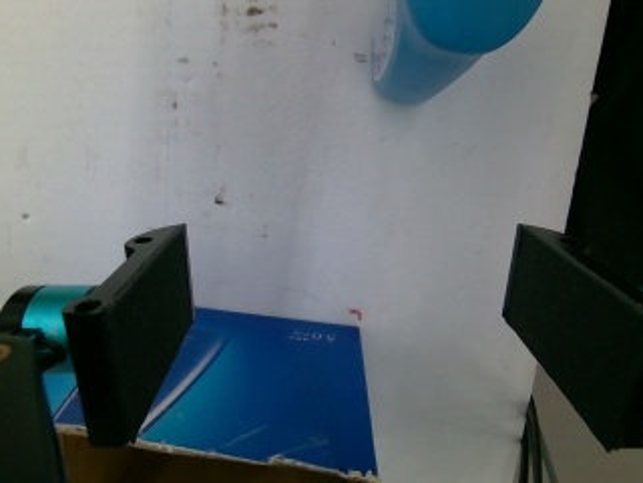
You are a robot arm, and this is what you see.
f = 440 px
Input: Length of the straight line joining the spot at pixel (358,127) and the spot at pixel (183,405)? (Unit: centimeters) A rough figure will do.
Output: ~21 cm
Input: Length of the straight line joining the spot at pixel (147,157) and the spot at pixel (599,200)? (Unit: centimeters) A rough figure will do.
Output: ~36 cm
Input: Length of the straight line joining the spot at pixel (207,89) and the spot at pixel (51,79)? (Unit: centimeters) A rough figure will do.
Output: ~12 cm
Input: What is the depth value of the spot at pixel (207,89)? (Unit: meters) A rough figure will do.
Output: ~0.31 m
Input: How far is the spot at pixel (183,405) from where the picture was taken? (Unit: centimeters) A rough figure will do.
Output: ~21 cm
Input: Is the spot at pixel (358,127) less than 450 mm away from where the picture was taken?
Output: yes
